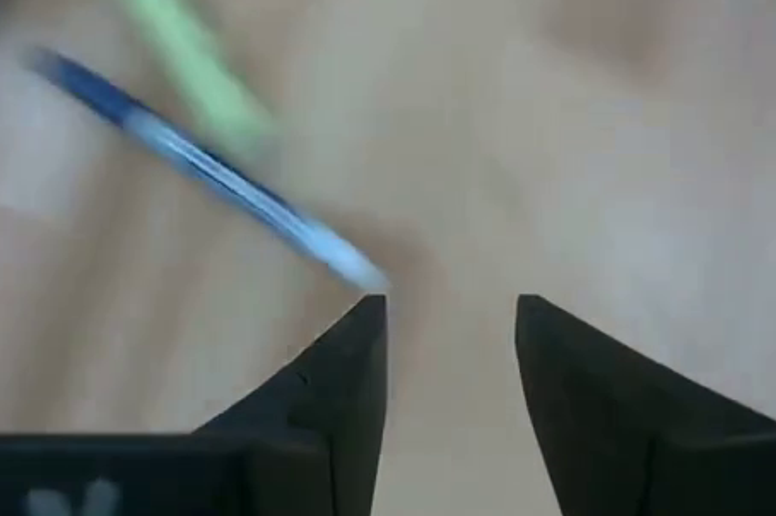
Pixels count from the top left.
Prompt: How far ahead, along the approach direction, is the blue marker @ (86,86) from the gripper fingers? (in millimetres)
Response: ~94 millimetres

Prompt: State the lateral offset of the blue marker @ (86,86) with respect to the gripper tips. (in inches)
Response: left 4.6 inches

